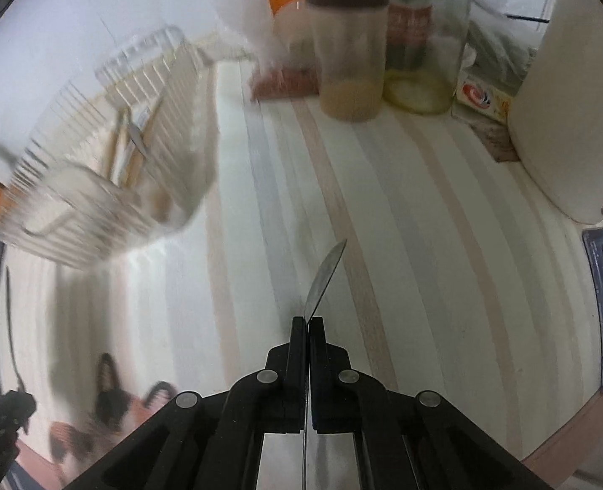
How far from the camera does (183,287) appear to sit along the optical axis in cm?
16.8

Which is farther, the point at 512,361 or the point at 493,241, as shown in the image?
the point at 493,241

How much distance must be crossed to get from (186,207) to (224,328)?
0.094 metres

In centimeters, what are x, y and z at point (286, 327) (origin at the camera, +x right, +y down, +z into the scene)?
(-0.9, 4.9, 15.0)

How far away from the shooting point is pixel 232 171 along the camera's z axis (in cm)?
19.7

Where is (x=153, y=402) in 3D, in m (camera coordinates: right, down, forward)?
(-0.109, 0.112, 0.140)

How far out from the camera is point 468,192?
0.164 m

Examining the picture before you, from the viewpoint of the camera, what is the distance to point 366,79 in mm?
166

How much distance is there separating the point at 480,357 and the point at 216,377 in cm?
16.9

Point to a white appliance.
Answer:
[582, 98]

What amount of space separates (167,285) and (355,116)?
19.9 cm

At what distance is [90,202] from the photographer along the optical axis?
0.117 meters

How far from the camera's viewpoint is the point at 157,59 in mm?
237

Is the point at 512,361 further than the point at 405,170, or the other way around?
the point at 405,170

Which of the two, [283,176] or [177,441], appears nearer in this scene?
[177,441]

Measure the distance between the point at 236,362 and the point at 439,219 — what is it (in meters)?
0.163

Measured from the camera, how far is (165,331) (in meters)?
0.158

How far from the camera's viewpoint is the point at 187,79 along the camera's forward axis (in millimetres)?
228
